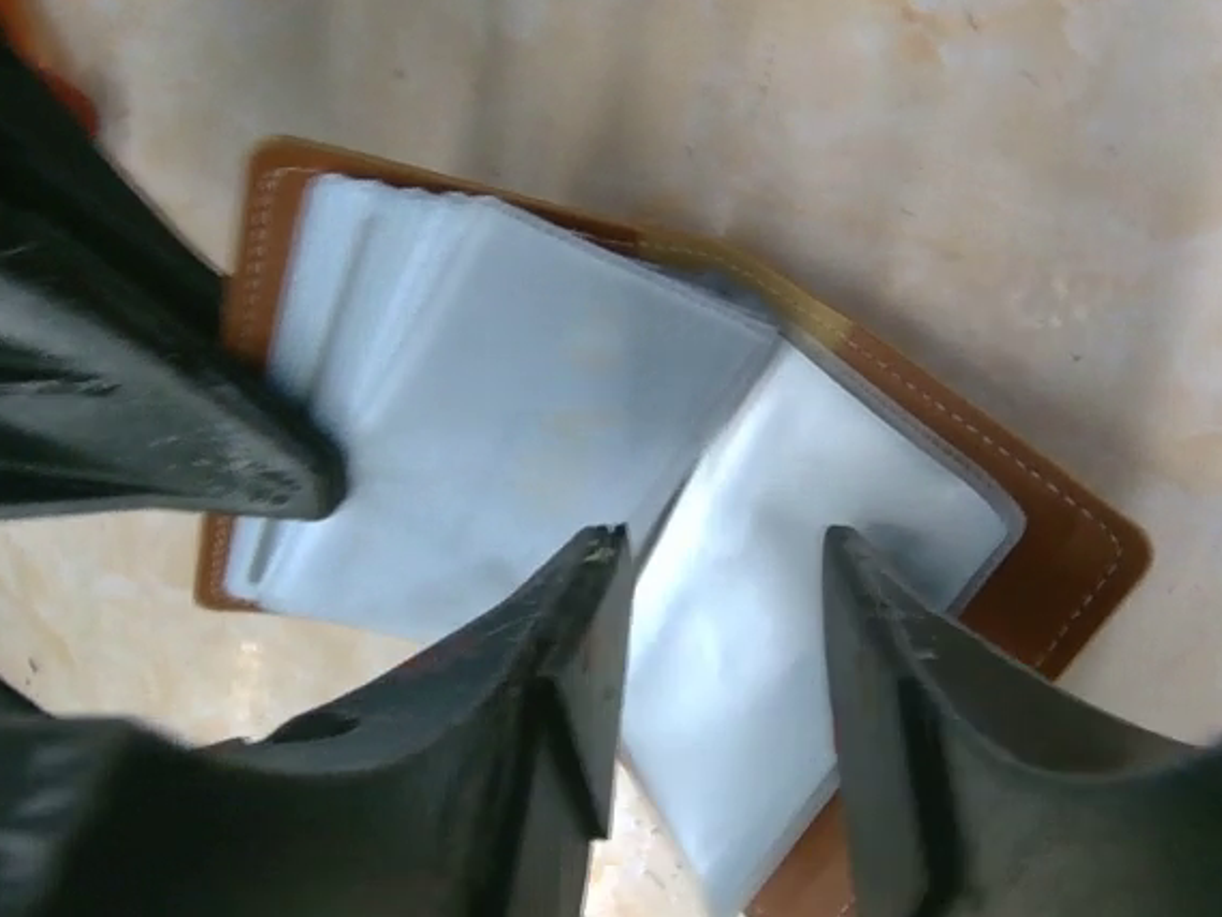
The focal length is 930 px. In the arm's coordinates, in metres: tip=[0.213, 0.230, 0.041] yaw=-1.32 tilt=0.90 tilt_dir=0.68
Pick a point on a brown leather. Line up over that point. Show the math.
Brown leather: pixel (1055, 587)
Going straight down, the gripper lands at: (748, 533)
Offset right in the picture ≈ 0.050 m
Offset up in the picture ≈ -0.003 m
Picture right, in the arm's axes = (cos(yaw), sin(yaw)) = (cos(-1.32), sin(-1.32)) = (0.248, -0.969)
Picture up, in the arm's axes = (-sin(yaw), cos(yaw)) = (0.969, 0.248)
Move = offset right * picture right + offset up * picture up = 0.050 * (0.248, -0.969) + (-0.003) * (0.969, 0.248) = (0.009, -0.049) m
New position = tip + move = (0.213, 0.230) + (0.009, -0.049) = (0.222, 0.181) m
Length of the move = sqrt(0.009^2 + (-0.049)^2) = 0.050 m
Lined up already (within 0.02 m)? 0.050 >= 0.02, so no
